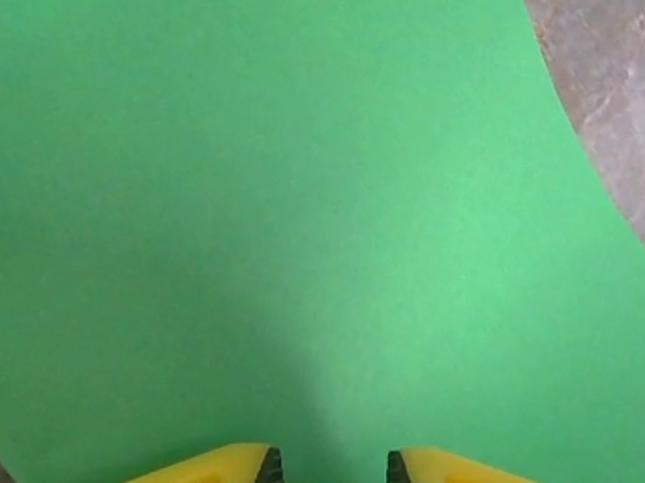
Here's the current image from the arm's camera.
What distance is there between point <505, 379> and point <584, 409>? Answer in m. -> 0.021 m.
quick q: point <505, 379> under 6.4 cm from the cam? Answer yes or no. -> No.
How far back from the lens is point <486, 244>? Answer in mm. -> 111 mm.
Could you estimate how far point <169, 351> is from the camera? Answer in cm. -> 8.5 cm.
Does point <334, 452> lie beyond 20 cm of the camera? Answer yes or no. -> No.
